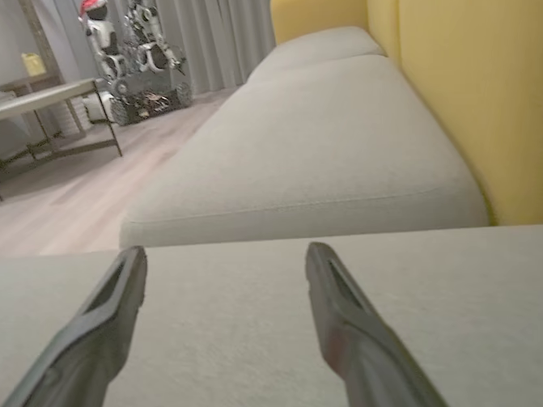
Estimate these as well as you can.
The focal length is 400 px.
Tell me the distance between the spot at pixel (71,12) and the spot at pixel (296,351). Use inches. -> about 169.7 inches
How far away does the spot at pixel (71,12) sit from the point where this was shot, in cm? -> about 363.4 centimetres
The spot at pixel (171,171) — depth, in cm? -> about 75.3 centimetres
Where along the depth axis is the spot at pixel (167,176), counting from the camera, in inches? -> about 28.6 inches
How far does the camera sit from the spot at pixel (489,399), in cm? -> about 21.4 centimetres
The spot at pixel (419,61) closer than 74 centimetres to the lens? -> no
